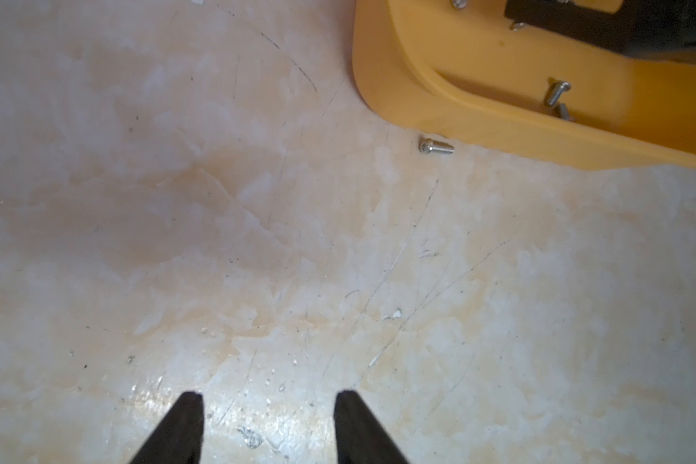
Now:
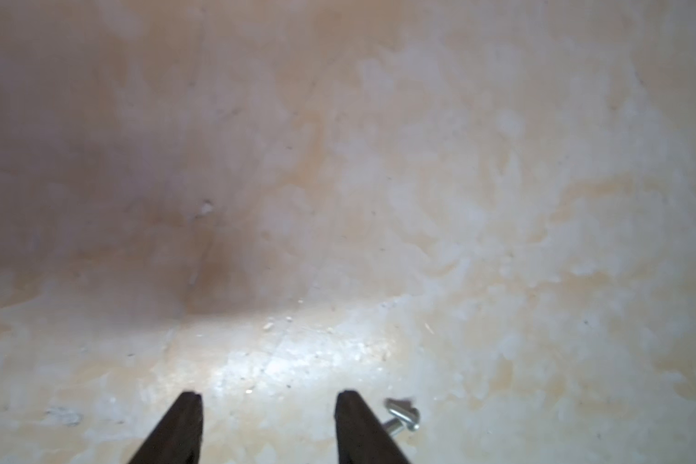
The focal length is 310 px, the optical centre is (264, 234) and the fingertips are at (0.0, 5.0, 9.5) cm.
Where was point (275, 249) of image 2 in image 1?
[431, 360]
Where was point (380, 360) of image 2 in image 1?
out of view
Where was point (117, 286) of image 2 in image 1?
[321, 349]
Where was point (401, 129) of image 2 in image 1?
[533, 305]
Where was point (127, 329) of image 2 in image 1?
[316, 384]
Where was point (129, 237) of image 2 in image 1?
[341, 316]
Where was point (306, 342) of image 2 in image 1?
[431, 438]
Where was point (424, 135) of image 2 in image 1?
[545, 314]
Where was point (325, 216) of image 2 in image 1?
[470, 348]
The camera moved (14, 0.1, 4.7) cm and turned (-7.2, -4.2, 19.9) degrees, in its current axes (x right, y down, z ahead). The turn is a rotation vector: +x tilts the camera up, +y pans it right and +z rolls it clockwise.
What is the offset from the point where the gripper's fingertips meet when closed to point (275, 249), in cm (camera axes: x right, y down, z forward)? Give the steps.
Match in image 1: (431, 360)
Lens distortion: small
Corrected for the turn = (431, 360) rotated by (7.2, 4.2, -19.9) degrees = (483, 254)
Shift in x = 483 - 275 = 208 px
Pixels from centre = 483 - 264 = 219 px
Depth = (focal length * move right - pixels from centre * move ahead) / shift = (310 * 14 - 219 * 4.7) / 208 = (4340 - 1029.3) / 208 = 3310.7 / 208 = 15.9 cm
Right of the camera = (x - centre x) * depth / focal length = (275 - 264) * 15.9 / 310 = 0.6 cm
Down from the camera = (y - centre y) * depth / focal length = (249 - 234) * 15.9 / 310 = 0.8 cm
From the fingertips = (right, down, depth) - fingertips = (0.6, 0.8, 15.9) - (0.0, 5.0, 9.5) = (0.6, -4.2, 6.4) cm
Between the fingers? no
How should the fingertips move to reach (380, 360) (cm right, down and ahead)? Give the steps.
Match in image 1: out of view, so can't triangulate
Estimated depth ~ 17.1 cm
Right of the camera ~ 6.4 cm
Down from the camera ~ 6.5 cm
From the fingertips = (right, down, depth) - fingertips = (6.4, 6.5, 17.1) - (0.0, 5.0, 9.5) = (6.4, 1.5, 7.6) cm
Between the fingers? no
